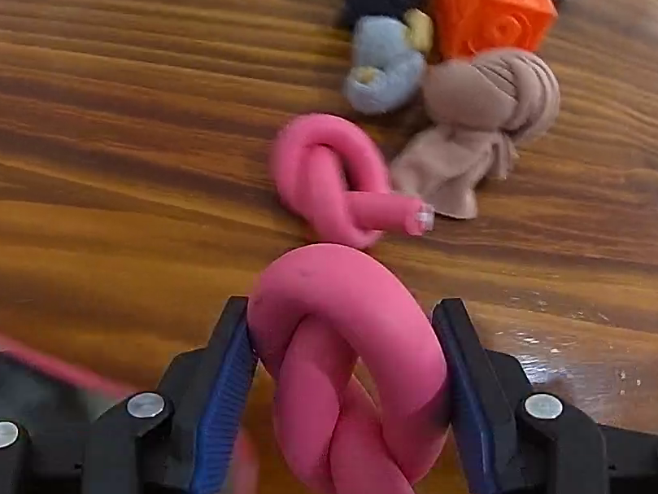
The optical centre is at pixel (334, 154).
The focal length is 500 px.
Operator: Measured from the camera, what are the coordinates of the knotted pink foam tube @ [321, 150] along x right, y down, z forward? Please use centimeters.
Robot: -1.0, -1.2, 20.6
